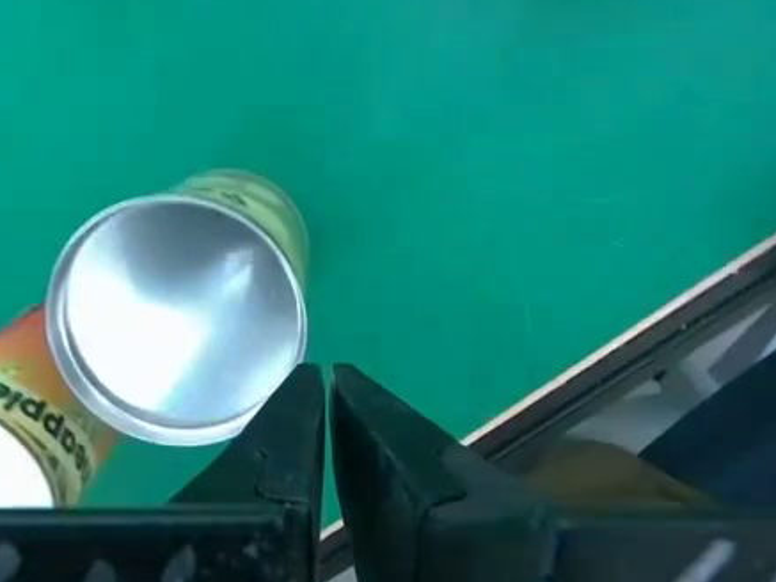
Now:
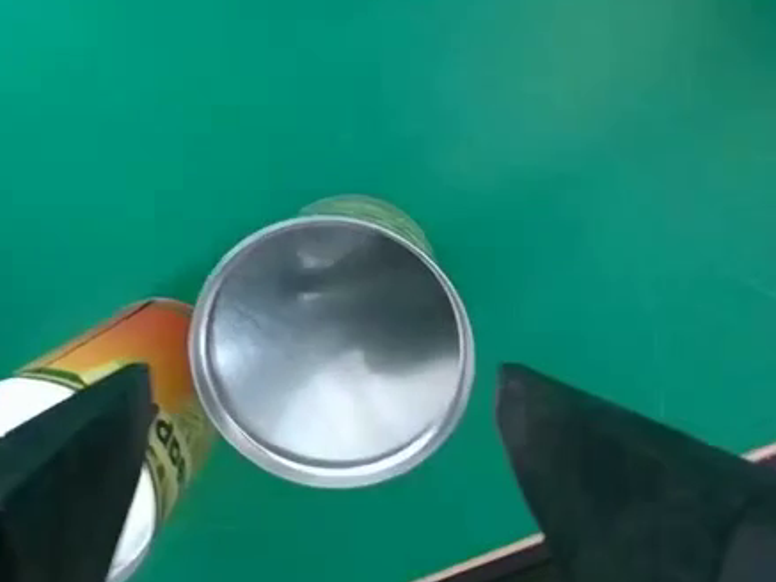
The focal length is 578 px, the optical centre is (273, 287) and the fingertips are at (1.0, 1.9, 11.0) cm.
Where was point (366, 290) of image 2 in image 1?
[203, 260]
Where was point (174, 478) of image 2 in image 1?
[73, 465]
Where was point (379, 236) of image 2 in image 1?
[197, 209]
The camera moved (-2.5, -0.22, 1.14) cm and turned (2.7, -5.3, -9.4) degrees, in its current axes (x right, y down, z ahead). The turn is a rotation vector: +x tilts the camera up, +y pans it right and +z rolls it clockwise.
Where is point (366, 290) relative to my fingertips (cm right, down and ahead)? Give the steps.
Match in image 1: (203, 260)
Lens distortion: small
Corrected for the turn = (203, 260) rotated by (-2.7, 5.3, 9.4) degrees = (260, 281)
Parallax in x = 260 - 366 = -106 px
Pixels from centre = 260 - 273 = -13 px
Depth = (focal length · move right - pixels from centre · move ahead) / parallax = (578 · (-2.5) - (-13) · 1.14) / (-106) = (-1445 - (-14.82)) / (-106) = -1430.18 / (-106) = 13.5 cm
Right of the camera = (x - centre x) · depth / focal length = (366 - 273) · 13.5 / 578 = 2.2 cm
Down from the camera = (y - centre y) · depth / focal length = (290 - 287) · 13.5 / 578 = 0.1 cm
From the fingertips = (right, down, depth) - fingertips = (2.2, 0.1, 13.5) - (1.0, 1.9, 11.0) = (1.2, -1.8, 2.5) cm
Between the fingers? no
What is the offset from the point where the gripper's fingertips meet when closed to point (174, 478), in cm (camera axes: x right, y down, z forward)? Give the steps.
Match in image 1: (73, 465)
Lens distortion: small
Corrected for the turn = (73, 465) rotated by (-2.7, 5.3, 9.4) degrees = (101, 459)
Parallax in x = 101 - 174 = -73 px
Pixels from centre = 101 - 273 = -172 px
Depth = (focal length · move right - pixels from centre · move ahead) / parallax = (578 · (-2.5) - (-172) · 1.14) / (-73) = (-1445 - (-196.08)) / (-73) = -1248.92 / (-73) = 17.1 cm
Right of the camera = (x - centre x) · depth / focal length = (174 - 273) · 17.1 / 578 = -2.9 cm
Down from the camera = (y - centre y) · depth / focal length = (478 - 287) · 17.1 / 578 = 5.7 cm
From the fingertips = (right, down, depth) - fingertips = (-2.9, 5.7, 17.1) - (1.0, 1.9, 11.0) = (-3.9, 3.8, 6.1) cm
Between the fingers? no
